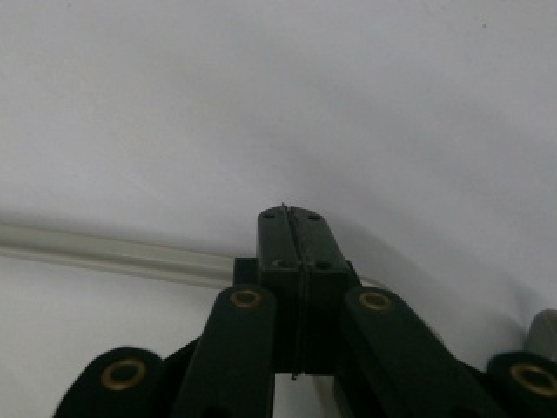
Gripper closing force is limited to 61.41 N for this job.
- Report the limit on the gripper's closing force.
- 61.41 N
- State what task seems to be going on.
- Unclear, possibly reaching for or moving a pale bar
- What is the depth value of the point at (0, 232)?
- 12.7 centimetres
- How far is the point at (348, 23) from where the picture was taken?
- 15.7 centimetres
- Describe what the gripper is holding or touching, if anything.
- The jaws are closed with nothing visible between them, and it isn't clear whether they touch the pale bar beside them.
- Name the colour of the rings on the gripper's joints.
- The rings on the gripper's joints are a brassy gold colour.
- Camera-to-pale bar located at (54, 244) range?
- 12.7 centimetres
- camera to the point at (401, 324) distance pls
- 6.8 centimetres
